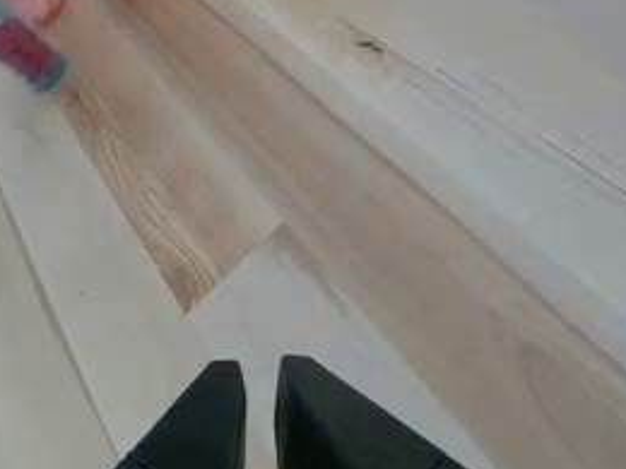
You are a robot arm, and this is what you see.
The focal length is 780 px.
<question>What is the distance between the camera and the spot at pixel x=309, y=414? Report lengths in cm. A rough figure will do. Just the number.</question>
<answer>9</answer>
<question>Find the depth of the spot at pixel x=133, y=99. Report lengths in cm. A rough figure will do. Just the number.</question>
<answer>31</answer>
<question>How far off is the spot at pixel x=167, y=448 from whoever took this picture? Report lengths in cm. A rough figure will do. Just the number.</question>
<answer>7</answer>
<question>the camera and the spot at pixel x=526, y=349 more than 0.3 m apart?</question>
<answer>no</answer>
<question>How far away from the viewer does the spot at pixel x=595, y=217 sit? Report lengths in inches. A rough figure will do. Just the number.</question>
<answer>8</answer>
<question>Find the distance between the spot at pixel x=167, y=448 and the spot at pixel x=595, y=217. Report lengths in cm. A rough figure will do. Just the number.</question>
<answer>15</answer>
